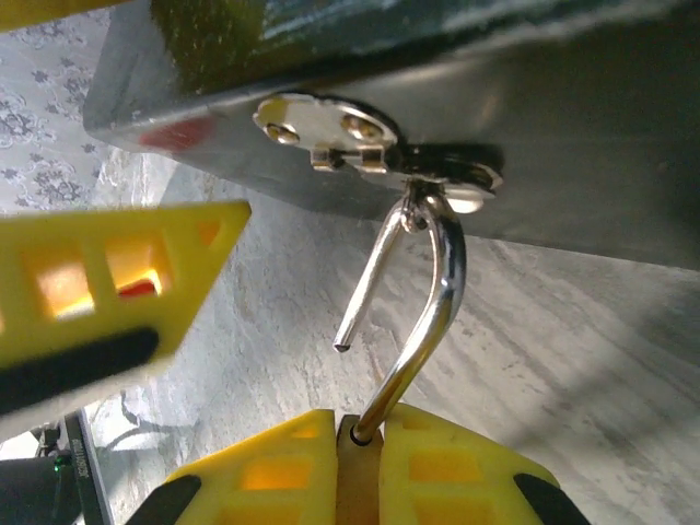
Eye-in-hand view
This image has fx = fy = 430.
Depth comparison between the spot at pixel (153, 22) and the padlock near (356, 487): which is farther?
the spot at pixel (153, 22)

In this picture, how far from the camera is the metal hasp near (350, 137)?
about 6.2 centimeters

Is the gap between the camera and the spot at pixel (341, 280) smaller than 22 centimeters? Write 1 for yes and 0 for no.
1

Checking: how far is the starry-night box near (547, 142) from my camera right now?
about 5.0 centimeters

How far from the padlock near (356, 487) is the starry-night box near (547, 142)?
about 6.2 centimeters

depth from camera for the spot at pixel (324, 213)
about 17.5 centimeters

